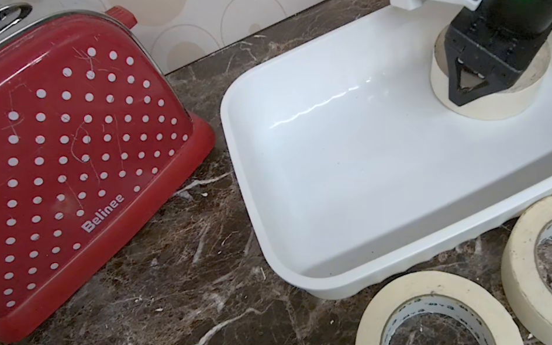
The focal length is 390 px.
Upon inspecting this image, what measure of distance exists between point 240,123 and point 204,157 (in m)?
0.065

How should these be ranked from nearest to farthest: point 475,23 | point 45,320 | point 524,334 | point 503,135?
point 524,334 → point 475,23 → point 503,135 → point 45,320

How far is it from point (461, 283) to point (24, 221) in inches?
13.92

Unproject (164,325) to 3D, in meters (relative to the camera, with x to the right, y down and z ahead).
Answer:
(-0.101, 0.133, 0.372)

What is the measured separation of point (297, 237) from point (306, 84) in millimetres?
164

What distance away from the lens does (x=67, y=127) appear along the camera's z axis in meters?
0.346

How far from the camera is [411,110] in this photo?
1.375 feet

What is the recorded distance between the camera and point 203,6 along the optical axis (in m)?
0.586

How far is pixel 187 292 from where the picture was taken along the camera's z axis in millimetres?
384

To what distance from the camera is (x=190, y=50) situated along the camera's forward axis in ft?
2.031

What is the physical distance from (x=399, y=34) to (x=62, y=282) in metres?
0.417

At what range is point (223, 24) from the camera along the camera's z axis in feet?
2.000

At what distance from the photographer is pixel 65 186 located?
0.363 meters

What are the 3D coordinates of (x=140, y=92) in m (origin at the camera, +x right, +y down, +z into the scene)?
(-0.119, -0.066, 0.379)

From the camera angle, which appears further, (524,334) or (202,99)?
(202,99)

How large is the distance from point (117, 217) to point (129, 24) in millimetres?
178

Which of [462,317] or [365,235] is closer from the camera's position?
[462,317]

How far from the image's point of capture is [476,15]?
0.308 meters

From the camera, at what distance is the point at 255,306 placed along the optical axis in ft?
1.162

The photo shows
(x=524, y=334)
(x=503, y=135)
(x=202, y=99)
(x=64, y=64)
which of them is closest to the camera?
(x=524, y=334)

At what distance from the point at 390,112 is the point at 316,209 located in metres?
0.134

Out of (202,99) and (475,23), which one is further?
(202,99)

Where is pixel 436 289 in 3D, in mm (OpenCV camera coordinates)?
(121, 83, 278)
